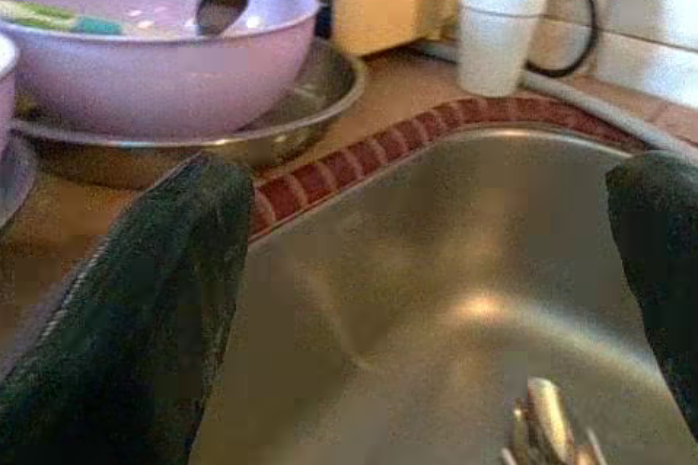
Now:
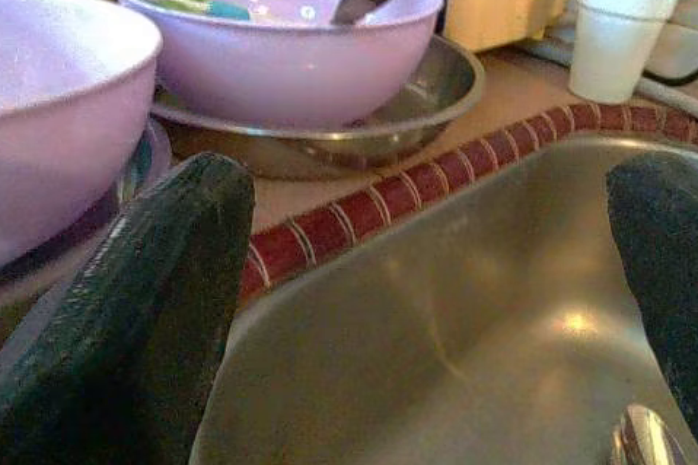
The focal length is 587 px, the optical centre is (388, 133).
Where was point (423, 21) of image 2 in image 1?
[297, 26]
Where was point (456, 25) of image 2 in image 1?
[344, 29]
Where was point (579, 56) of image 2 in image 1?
[463, 53]
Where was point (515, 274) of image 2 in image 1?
[417, 266]
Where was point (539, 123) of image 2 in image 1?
[427, 118]
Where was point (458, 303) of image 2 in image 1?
[360, 298]
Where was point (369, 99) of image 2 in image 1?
[250, 106]
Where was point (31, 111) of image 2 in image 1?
out of view
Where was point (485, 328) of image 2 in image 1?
[392, 320]
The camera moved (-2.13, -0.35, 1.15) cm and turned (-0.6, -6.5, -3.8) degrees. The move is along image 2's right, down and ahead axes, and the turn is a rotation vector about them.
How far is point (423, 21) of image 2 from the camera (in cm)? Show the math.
In image 1: (297, 26)
Lens distortion: small
Corrected for the turn = (297, 26) rotated by (0.6, 6.5, 3.8) degrees = (372, 17)
Shift in x = 372 - 423 = -51 px
Pixels from centre = 372 - 388 = -16 px
Depth = (focal length · move right - pixels from centre · move ahead) / shift = (587 · (-2.13) - (-16) · 1.15) / (-51) = (-1250.31 - (-18.4)) / (-51) = -1231.91 / (-51) = 24.2 cm
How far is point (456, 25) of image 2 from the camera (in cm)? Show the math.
In image 1: (344, 29)
Lens distortion: small
Corrected for the turn = (344, 29) rotated by (0.6, 6.5, 3.8) degrees = (418, 22)
Shift in x = 418 - 456 = -38 px
Pixels from centre = 418 - 388 = 30 px
Depth = (focal length · move right - pixels from centre · move ahead) / shift = (587 · (-2.13) - 30 · 1.15) / (-38) = (-1250.31 - 34.5) / (-38) = -1284.81 / (-38) = 33.8 cm
